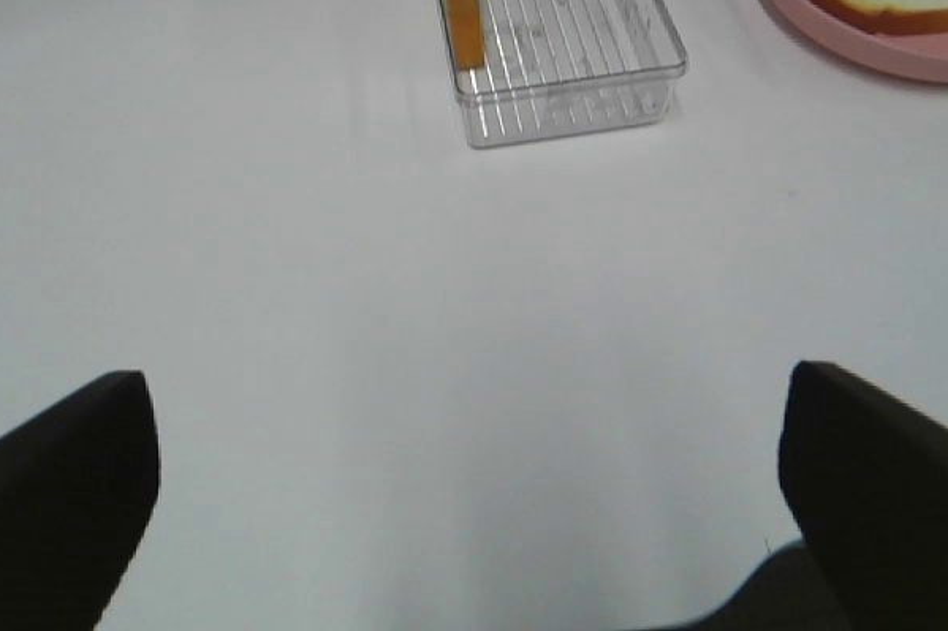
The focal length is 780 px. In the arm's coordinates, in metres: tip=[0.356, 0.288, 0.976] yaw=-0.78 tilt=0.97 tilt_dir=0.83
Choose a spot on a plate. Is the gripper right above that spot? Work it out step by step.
Plate: pixel (937, 57)
Spot straight below the gripper: below the image
Offset right in the image: about 0.265 m
Offset up in the image: about 0.291 m
Image right, in the arm's axes = (cos(yaw), sin(yaw)) = (cos(-0.78), sin(-0.78)) = (0.711, -0.703)
Image up, in the arm's axes = (-sin(yaw), cos(yaw)) = (0.703, 0.711)
Move = offset right * image right + offset up * image up = 0.265 * (0.711, -0.703) + 0.291 * (0.703, 0.711) = (0.393, 0.021) m
Goal = tip + move = (0.356, 0.288) + (0.393, 0.021) = (0.749, 0.309) m
Distance to move = sqrt(0.393^2 + 0.021^2) = 0.394 m
Lined up (within 0.02 m)? 0.394 >= 0.02, so no
